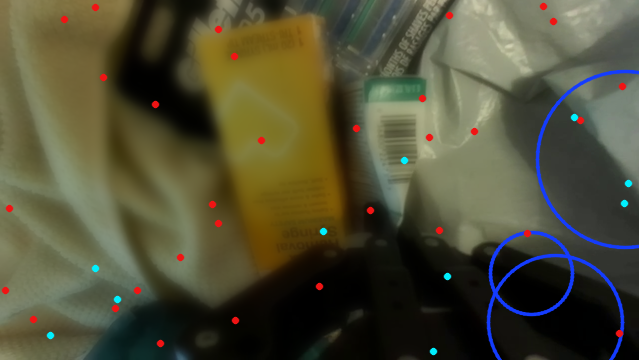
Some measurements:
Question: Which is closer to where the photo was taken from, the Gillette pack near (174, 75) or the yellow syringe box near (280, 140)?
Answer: the yellow syringe box

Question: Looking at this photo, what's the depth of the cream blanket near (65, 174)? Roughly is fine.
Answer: 16 cm

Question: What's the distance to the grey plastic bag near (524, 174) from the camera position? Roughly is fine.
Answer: 17 cm

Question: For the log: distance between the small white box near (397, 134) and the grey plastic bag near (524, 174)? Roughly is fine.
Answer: 7 cm

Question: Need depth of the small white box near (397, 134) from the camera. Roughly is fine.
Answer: 14 cm

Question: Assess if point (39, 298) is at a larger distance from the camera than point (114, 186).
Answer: yes

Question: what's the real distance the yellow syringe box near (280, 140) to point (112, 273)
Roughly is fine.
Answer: 13 cm

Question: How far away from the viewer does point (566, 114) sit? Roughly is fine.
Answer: 16 cm

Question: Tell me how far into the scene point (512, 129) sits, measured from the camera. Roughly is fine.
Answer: 17 cm

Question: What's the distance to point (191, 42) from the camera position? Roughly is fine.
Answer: 19 cm

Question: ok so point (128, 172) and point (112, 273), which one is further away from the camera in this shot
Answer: point (112, 273)

